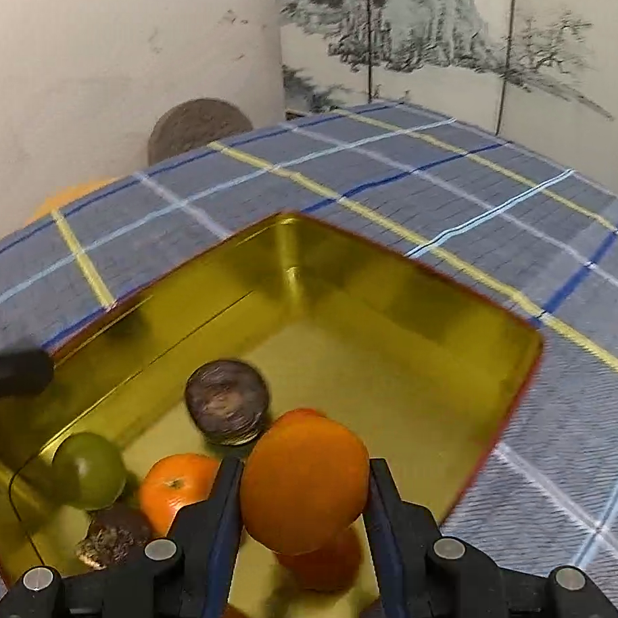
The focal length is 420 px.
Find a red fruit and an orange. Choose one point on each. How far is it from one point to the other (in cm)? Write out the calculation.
Red fruit: at (326, 559), depth ≈ 13.6 cm
Orange: at (303, 491), depth ≈ 9.8 cm
Offset across the image ≈ 3.9 cm
Depth offset = 13.6 − 9.8 = 3.8 cm
Total distance = √(offset across the image² + depth offset²) = √(3.9² + 3.8²) = 5.4 cm
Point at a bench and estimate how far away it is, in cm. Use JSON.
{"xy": [610, 338], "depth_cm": 23.1}
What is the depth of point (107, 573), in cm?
6.7
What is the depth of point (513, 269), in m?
0.280
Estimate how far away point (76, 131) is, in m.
1.174
